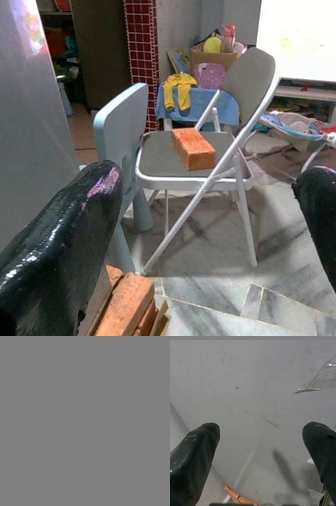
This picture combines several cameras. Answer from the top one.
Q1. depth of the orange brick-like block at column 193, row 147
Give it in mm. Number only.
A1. 880

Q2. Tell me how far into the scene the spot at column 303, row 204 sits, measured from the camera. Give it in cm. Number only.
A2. 9.5

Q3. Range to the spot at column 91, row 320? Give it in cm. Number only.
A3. 64.6

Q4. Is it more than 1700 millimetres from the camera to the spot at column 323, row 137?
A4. nope

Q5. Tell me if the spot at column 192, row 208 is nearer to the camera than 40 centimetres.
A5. nope

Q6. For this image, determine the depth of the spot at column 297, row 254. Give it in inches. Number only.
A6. 41.0

